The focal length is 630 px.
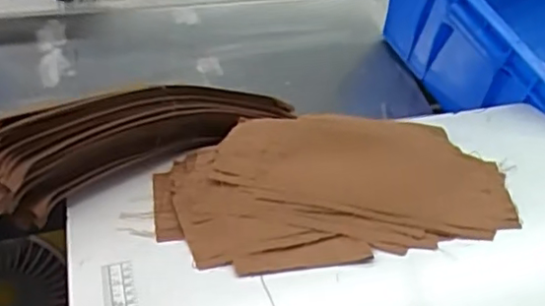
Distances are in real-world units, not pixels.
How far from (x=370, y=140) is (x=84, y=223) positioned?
0.267 m

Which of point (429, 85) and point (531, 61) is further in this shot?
point (429, 85)

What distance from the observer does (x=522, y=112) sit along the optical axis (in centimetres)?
71.5

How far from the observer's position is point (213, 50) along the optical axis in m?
0.880

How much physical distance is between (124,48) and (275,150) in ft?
1.141

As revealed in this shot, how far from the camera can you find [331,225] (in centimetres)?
51.8

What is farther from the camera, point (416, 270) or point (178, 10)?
point (178, 10)

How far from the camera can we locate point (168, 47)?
85.9 centimetres

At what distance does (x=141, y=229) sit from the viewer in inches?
20.89

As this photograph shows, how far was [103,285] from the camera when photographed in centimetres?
47.8

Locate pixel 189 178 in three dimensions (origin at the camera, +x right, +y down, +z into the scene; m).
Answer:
(-0.073, 0.024, 0.571)

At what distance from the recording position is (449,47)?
0.847 meters

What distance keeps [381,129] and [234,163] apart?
0.161m

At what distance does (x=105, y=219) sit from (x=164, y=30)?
15.99 inches

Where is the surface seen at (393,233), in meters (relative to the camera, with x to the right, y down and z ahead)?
(0.101, 0.067, 0.513)

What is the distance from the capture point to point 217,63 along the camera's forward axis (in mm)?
872

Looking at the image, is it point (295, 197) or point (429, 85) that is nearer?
point (295, 197)

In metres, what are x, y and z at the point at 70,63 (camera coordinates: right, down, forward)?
(-0.252, -0.111, 0.832)

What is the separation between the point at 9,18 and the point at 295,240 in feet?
1.936

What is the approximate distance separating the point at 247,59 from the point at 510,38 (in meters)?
0.353

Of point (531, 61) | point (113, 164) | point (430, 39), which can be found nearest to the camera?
point (113, 164)

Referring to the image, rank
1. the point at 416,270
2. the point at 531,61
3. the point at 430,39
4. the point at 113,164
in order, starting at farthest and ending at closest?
the point at 430,39 → the point at 531,61 → the point at 113,164 → the point at 416,270

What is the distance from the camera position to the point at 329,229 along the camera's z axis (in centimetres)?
51.6
